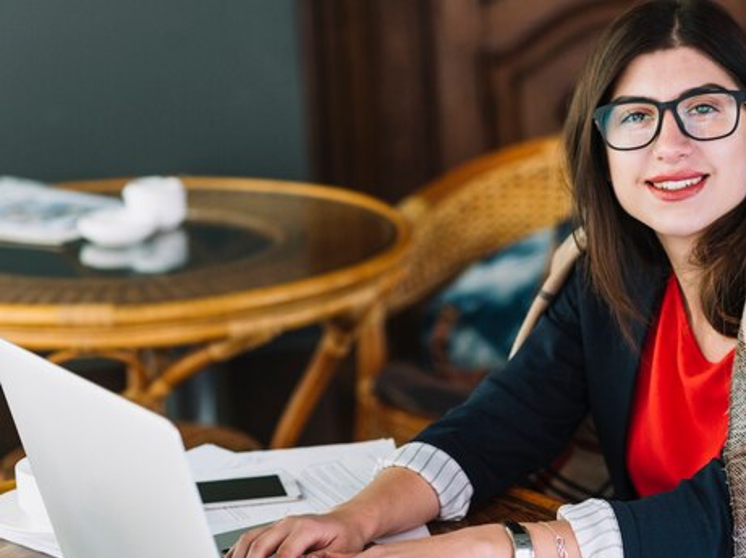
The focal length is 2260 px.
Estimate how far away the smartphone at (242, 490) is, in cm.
202.9
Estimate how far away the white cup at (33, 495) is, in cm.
195.7
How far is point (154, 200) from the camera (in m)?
3.189
